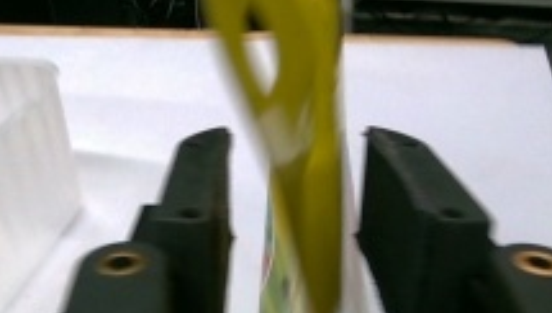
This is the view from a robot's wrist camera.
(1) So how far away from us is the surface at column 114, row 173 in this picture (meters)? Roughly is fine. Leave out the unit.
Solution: 0.36
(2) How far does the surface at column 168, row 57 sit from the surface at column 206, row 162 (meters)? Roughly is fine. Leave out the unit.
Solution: 0.42
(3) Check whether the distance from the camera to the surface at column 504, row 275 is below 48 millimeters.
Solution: no
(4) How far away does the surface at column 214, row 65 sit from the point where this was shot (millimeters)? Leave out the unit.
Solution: 481
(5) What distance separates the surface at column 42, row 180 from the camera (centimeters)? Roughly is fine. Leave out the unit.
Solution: 29
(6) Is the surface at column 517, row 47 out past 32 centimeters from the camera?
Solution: yes
